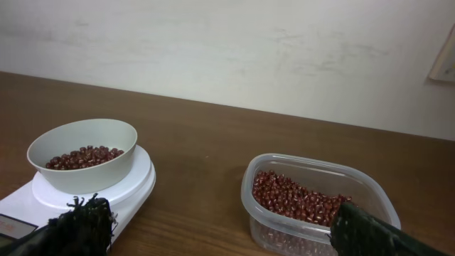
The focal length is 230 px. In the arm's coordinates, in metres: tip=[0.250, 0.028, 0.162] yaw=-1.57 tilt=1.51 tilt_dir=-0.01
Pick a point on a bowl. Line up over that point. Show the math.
Bowl: pixel (109, 132)
Going straight down, the gripper lands: below the image
Error right in the image ≈ -0.166 m
Error up in the image ≈ 0.230 m
Image right, in the arm's axes = (cos(yaw), sin(yaw)) = (cos(-1.57), sin(-1.57)) = (0.001, -1.000)
Image up, in the arm's axes = (-sin(yaw), cos(yaw)) = (1.000, 0.001)
Move = error right × image right + error up × image up = -0.166 × (0.001, -1.000) + 0.230 × (1.000, 0.001) = (0.230, 0.166) m
Goal = tip + move = (0.250, 0.028) + (0.230, 0.166) = (0.480, 0.194) m
Distance to move = √(0.230² + 0.166²) = 0.284 m
Lined up before moving (within 0.02 m)? 0.284 ≥ 0.02, so no
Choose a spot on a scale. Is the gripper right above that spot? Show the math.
Scale: pixel (35, 203)
Going straight down, the gripper lands: below the image
Error right in the image ≈ -0.218 m
Error up in the image ≈ 0.131 m
Image right, in the arm's axes = (cos(yaw), sin(yaw)) = (cos(-1.57), sin(-1.57)) = (0.001, -1.000)
Image up, in the arm's axes = (-sin(yaw), cos(yaw)) = (1.000, 0.001)
Move = error right × image right + error up × image up = -0.218 × (0.001, -1.000) + 0.131 × (1.000, 0.001) = (0.131, 0.218) m
Goal = tip + move = (0.250, 0.028) + (0.131, 0.218) = (0.381, 0.246) m
Distance to move = √(0.131² + 0.218²) = 0.254 m
Lined up (within 0.02 m)? 0.254 ≥ 0.02, so no
